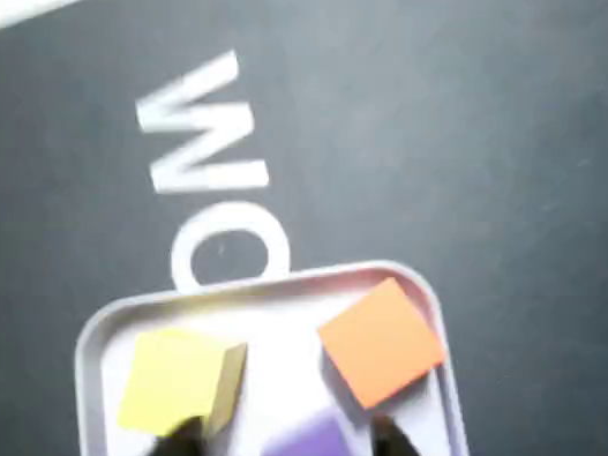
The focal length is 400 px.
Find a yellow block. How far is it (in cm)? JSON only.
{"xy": [187, 373], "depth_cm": 11.4}
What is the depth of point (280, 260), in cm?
14.5
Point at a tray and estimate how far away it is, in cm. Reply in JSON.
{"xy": [277, 315], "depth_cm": 14.3}
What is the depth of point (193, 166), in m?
0.151
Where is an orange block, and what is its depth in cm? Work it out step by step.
Pixel: (382, 345)
Edge pixels: (355, 304), (407, 383)
Size in the image = √((407 − 355)² + (383 − 304)²) = 95 px
Real size ≈ 2.6 cm
Distance from the camera = focal length × real size / size in the image = 400 × 2.6 / 95 = 10.9 cm
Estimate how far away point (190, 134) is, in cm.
15.2
